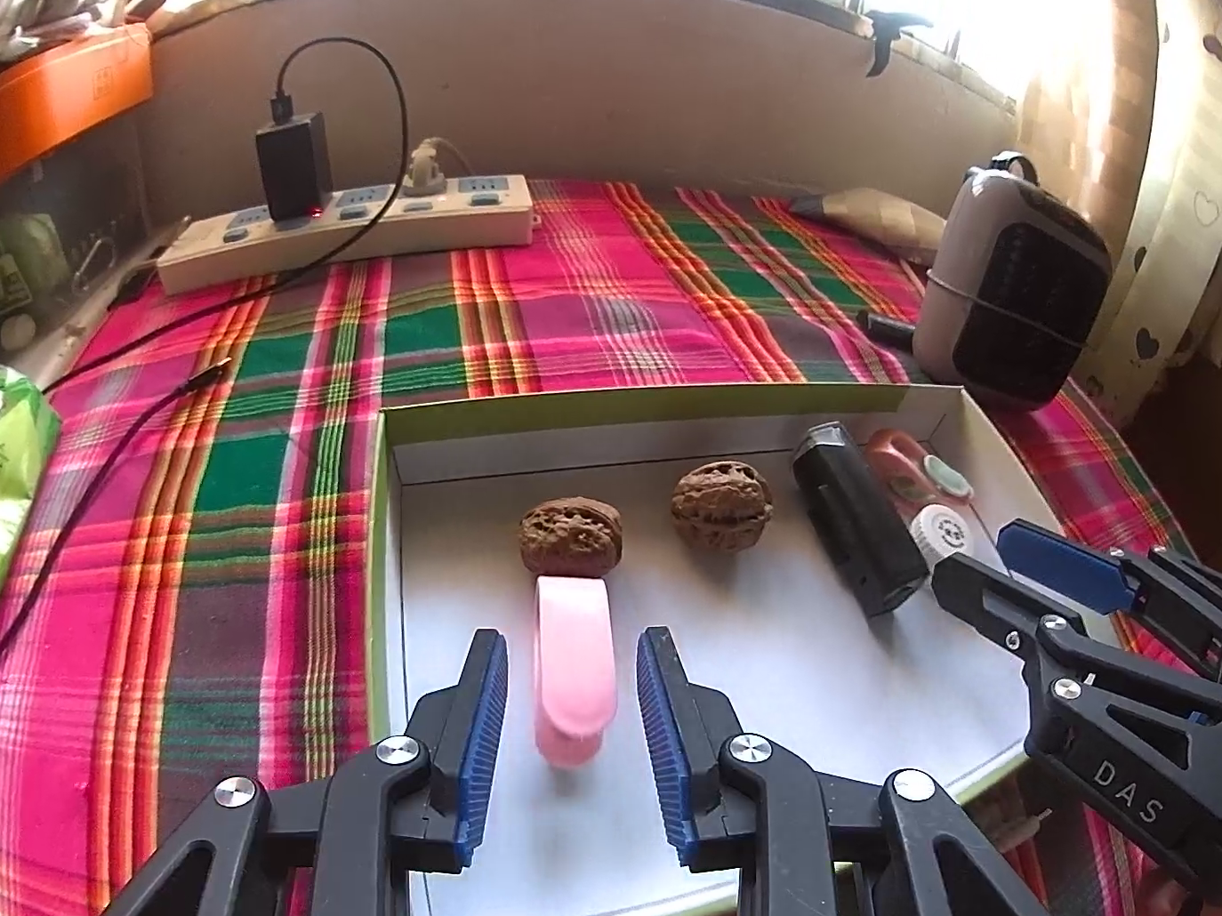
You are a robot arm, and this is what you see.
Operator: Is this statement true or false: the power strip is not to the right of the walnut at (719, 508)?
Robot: true
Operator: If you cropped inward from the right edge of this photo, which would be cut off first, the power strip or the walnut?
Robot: the walnut
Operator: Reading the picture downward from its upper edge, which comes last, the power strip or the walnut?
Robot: the walnut
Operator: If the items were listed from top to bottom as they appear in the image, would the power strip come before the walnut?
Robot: yes
